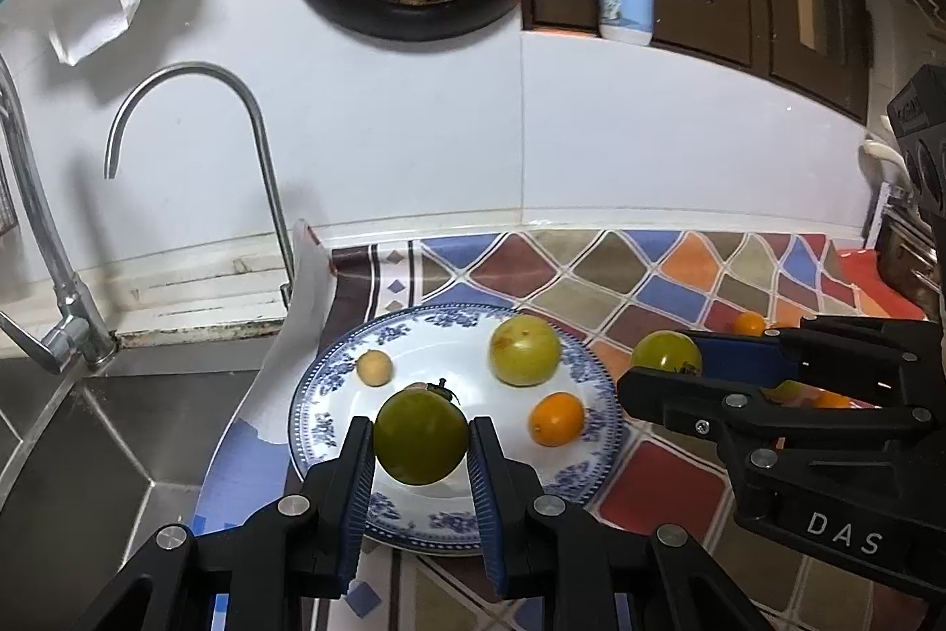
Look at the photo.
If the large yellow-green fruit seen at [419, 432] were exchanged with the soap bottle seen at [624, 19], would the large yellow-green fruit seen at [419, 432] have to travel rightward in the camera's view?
yes
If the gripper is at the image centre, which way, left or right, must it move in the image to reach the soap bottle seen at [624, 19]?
right
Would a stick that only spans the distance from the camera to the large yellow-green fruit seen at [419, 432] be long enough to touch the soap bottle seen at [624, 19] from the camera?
no
